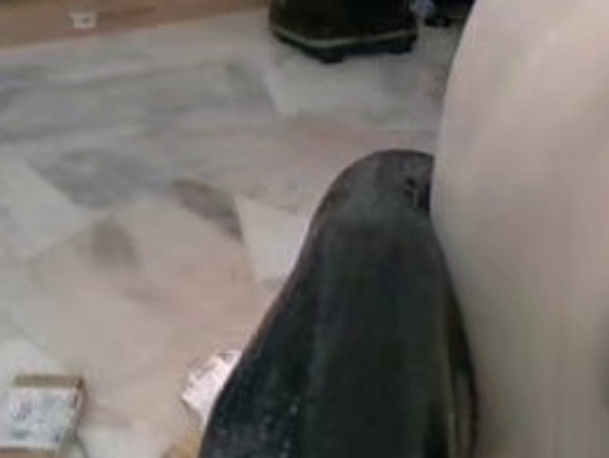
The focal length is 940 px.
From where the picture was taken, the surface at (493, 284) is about 71 mm away.
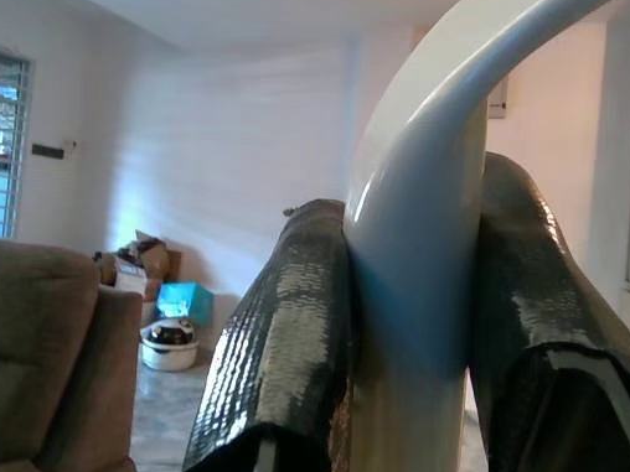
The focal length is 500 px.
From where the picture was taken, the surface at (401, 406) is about 85 mm away.
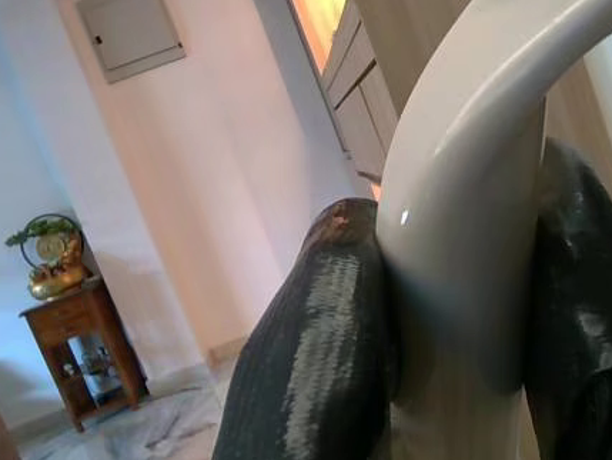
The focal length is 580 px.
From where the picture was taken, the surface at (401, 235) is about 69 mm away.
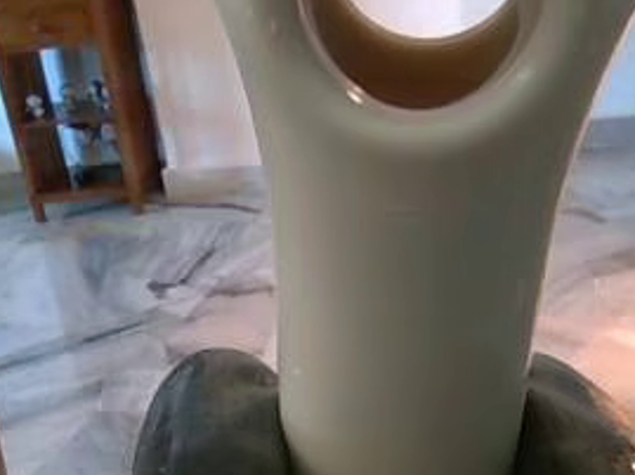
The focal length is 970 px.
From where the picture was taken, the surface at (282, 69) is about 64 mm away.
